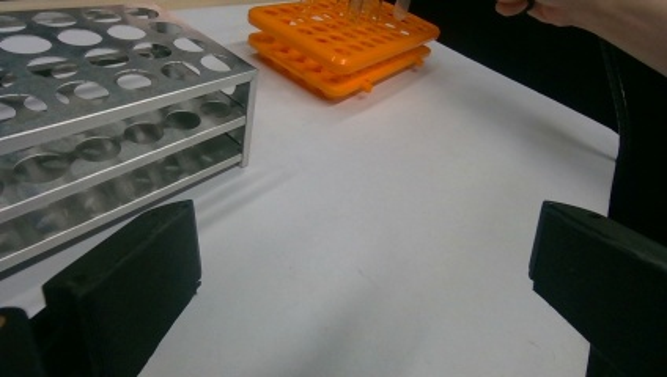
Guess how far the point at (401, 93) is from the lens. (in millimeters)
394 millimeters
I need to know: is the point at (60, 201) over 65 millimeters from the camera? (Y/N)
Y
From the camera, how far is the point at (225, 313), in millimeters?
168 millimeters
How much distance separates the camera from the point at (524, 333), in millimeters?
205 millimeters
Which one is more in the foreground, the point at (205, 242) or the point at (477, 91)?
The point at (205, 242)
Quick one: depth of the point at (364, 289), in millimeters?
198 millimeters
